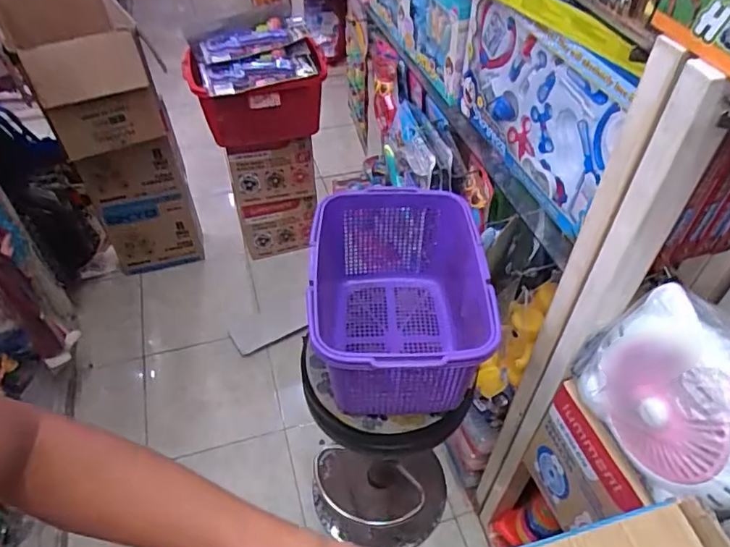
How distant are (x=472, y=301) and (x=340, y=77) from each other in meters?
1.850

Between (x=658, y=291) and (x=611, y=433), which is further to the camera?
(x=611, y=433)

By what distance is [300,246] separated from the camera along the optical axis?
6.672 feet

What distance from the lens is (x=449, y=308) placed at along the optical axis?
1124 mm

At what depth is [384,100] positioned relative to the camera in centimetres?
147.5

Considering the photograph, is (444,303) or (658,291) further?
(444,303)

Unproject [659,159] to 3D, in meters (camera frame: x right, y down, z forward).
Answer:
(0.316, -0.122, 0.574)

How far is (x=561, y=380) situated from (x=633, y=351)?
18.8cm

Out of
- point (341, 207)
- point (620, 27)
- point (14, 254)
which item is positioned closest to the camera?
point (620, 27)

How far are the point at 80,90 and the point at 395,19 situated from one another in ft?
2.774

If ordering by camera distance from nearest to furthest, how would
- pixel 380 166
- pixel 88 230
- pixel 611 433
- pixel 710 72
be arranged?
pixel 710 72
pixel 611 433
pixel 88 230
pixel 380 166

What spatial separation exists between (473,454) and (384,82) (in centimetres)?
101.2

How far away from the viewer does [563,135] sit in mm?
860

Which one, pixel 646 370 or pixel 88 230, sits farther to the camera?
pixel 88 230

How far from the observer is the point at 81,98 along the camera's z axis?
57.79 inches

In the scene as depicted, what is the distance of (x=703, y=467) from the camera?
0.638 m

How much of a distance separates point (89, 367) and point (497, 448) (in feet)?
4.200

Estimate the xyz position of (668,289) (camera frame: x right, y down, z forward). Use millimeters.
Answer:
(385, 21, 673)

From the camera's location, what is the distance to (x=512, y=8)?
2.794ft

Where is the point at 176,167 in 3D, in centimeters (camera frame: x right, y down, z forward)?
(-61.0, -34.2, 179.4)

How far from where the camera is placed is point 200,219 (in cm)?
210.1

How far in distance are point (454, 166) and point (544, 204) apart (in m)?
0.332

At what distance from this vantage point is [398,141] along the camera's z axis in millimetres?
1455
